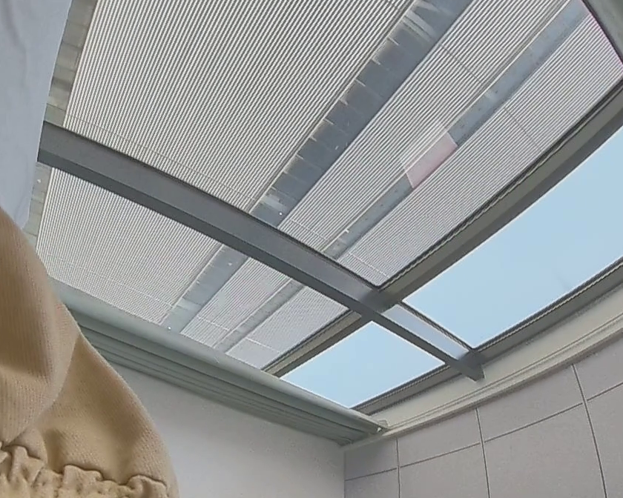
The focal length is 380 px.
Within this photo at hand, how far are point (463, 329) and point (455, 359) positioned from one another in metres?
0.183

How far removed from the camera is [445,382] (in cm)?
257.1

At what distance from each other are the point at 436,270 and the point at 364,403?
1.449 meters

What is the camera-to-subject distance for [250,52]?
3.869ft

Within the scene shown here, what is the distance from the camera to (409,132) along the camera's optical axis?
4.686ft

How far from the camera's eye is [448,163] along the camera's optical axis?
1.529 metres

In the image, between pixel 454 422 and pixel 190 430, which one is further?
pixel 454 422

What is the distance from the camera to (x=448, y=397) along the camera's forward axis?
2.491m

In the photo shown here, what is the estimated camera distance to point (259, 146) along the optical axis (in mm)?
1422

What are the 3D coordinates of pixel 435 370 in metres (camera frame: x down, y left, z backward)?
(0.762, -0.852, -2.563)

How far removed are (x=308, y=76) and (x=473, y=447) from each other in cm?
214.1

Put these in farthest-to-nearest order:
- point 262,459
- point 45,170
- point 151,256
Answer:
point 262,459, point 151,256, point 45,170

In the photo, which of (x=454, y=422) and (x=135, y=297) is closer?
(x=135, y=297)

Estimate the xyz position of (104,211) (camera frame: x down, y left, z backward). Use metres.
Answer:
(-0.176, 0.809, -1.406)

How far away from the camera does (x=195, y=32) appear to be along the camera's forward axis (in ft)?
3.640

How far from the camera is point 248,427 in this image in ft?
7.759

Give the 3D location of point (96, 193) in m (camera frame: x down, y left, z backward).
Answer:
(-0.244, 0.803, -1.331)

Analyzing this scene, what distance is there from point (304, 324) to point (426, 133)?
3.667 ft

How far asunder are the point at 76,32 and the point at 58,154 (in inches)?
17.30

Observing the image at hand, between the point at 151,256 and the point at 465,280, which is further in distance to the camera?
the point at 465,280

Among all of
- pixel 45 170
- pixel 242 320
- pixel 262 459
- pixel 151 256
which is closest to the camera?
pixel 45 170

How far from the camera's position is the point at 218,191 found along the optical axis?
1541 millimetres

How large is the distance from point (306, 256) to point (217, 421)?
1266mm
